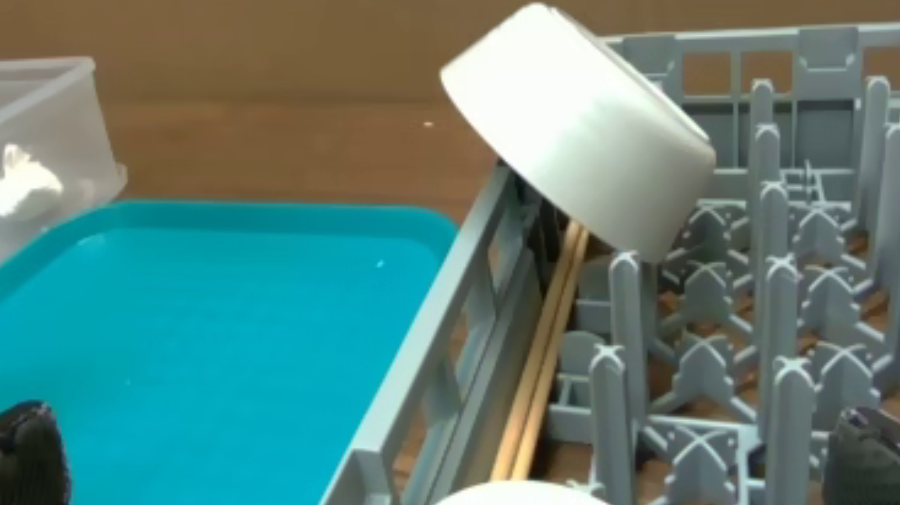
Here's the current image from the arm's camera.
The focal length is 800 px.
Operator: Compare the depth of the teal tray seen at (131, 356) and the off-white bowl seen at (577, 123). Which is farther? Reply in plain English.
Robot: Between the teal tray seen at (131, 356) and the off-white bowl seen at (577, 123), the greater distance from the camera belongs to the teal tray.
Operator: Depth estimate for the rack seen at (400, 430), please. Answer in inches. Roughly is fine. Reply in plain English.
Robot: The depth of the rack seen at (400, 430) is 9 inches.
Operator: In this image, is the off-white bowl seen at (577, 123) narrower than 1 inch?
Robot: no
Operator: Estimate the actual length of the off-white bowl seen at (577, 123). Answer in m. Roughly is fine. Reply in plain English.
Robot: In real life, the off-white bowl seen at (577, 123) is about 0.10 meters long.
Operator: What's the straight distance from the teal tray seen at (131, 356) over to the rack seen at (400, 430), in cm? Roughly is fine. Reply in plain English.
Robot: A string stretched from the teal tray seen at (131, 356) to the rack seen at (400, 430) would measure 26 centimeters.
